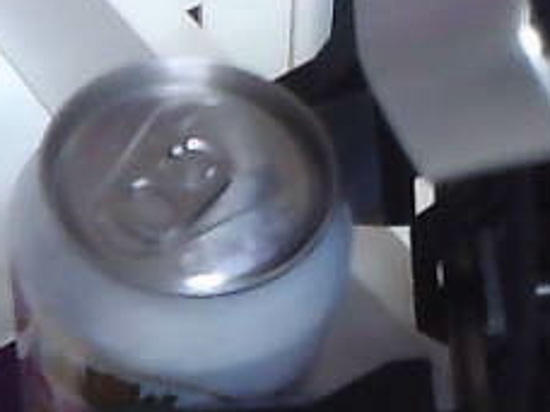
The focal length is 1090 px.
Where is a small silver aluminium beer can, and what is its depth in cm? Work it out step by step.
Position in the image: (177, 213)
Edge pixels: (156, 64), (198, 406)
Apparent span = sqrt((198 - 156)**2 + (406 - 64)**2) = 345 px
Physical span ~ 6.4 cm
Distance from the camera = focal length * physical span / apparent span = 1090 * 6.4 / 345 = 20.2 cm
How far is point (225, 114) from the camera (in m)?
0.203
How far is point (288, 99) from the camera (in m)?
0.209
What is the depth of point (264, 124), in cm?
20.3
